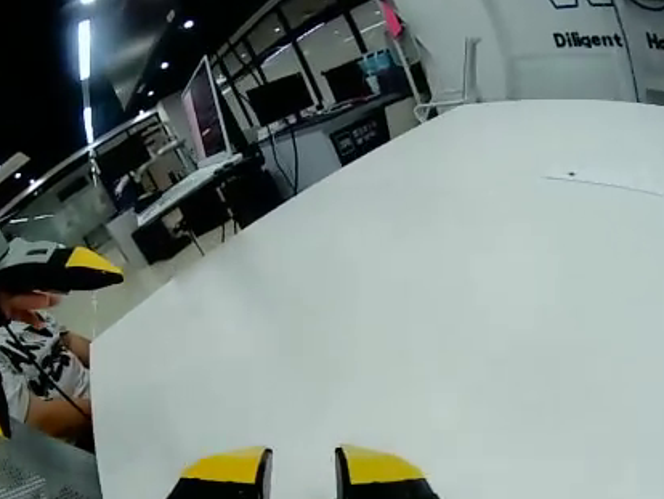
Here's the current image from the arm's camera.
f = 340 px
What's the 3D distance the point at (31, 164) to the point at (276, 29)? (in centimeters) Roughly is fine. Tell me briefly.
Around 422 cm, point to point.

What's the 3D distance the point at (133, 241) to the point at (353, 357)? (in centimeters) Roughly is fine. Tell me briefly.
Around 396 cm, point to point.

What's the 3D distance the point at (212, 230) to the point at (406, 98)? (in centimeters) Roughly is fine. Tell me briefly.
Around 250 cm, point to point.

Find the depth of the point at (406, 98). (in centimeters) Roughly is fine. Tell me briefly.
I'd say 227 cm.

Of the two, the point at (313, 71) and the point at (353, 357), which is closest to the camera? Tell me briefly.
The point at (353, 357), it seems.

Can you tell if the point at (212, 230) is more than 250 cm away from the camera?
yep

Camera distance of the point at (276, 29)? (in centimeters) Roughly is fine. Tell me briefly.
Around 382 cm.

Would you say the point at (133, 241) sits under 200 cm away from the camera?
nope

